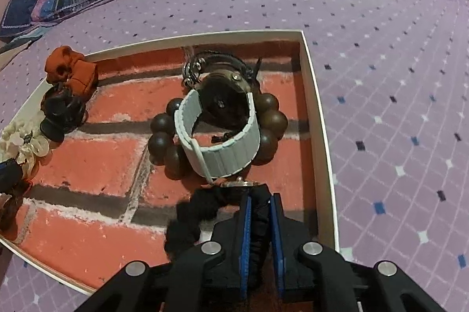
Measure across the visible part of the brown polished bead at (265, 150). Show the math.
Physical span ≈ 2.1 cm
Edges: (263, 164), (270, 130)
Span in the image = sqrt((270 - 263)^2 + (164 - 130)^2) = 35 px
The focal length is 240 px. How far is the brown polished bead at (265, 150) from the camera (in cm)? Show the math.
Distance from the camera = focal length * physical span / span in the image = 240 * 2.1 / 35 = 14.4 cm
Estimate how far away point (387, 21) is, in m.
0.317
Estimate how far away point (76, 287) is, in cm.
8.0
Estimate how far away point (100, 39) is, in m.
0.367
